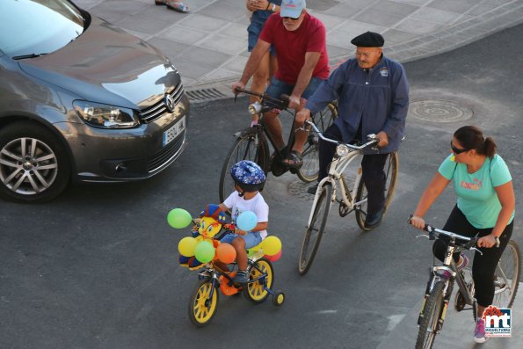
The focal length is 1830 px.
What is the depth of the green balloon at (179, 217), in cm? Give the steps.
Endpoints: (166, 218), (192, 218)
Actual span ≈ 18.6 cm
Span in pixels = 192 - 166 = 26 px
Depth = focal length × actual span / span in pixels = 1830 × 18.6 / 26 = 1309.2 cm
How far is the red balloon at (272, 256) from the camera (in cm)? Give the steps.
Endpoints: (263, 256), (281, 253)
Actual span ≈ 13.8 cm
Span in pixels = √((281 - 263)² + (256 - 253)²) = 18 px
Depth = focal length × actual span / span in pixels = 1830 × 13.8 / 18 = 1403.0 cm
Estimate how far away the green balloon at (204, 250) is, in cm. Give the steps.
Endpoints: (204, 240), (204, 263)
Actual span ≈ 15.6 cm
Span in pixels = 263 - 240 = 23 px
Depth = focal length × actual span / span in pixels = 1830 × 15.6 / 23 = 1241.2 cm
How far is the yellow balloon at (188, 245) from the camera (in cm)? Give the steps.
Endpoints: (187, 236), (187, 256)
Actual span ≈ 14.3 cm
Span in pixels = 256 - 236 = 20 px
Depth = focal length × actual span / span in pixels = 1830 × 14.3 / 20 = 1308.5 cm
